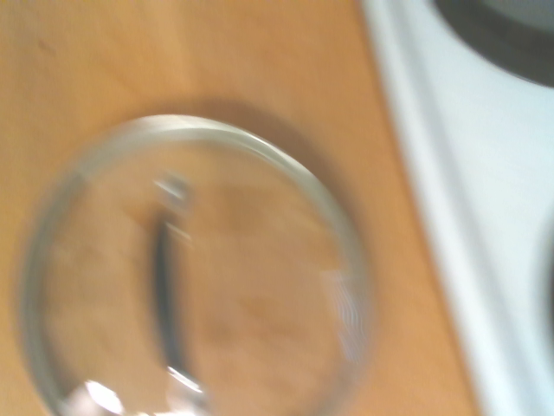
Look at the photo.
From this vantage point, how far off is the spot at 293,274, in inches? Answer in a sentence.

The picture puts the spot at 293,274 at a depth of 10.7 inches.

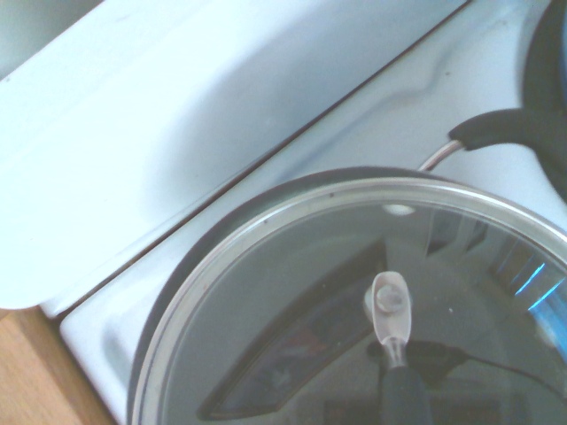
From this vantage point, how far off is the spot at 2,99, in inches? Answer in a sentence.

The picture puts the spot at 2,99 at a depth of 7.9 inches.

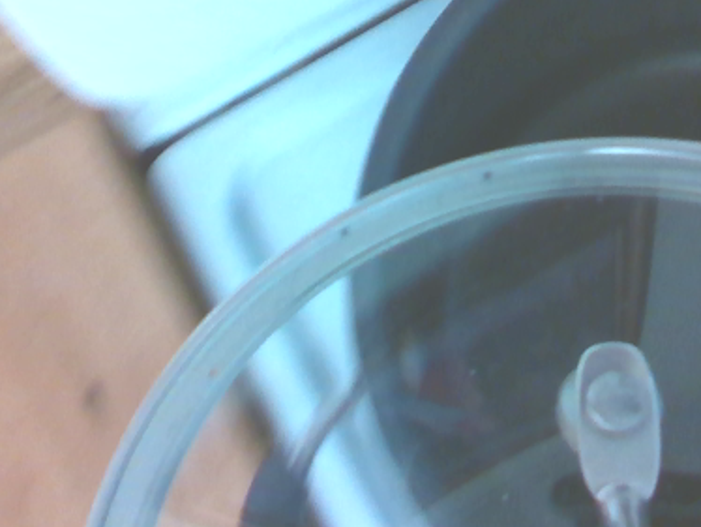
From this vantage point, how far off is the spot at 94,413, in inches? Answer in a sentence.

The picture puts the spot at 94,413 at a depth of 12.6 inches.

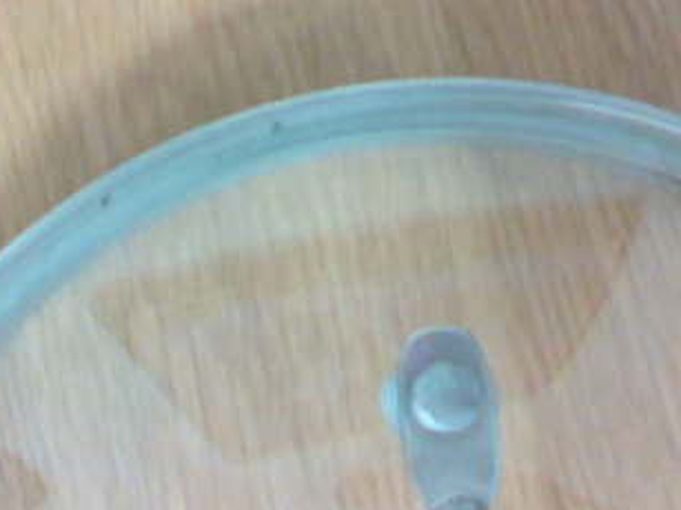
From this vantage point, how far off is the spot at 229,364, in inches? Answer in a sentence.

The picture puts the spot at 229,364 at a depth of 7.3 inches.

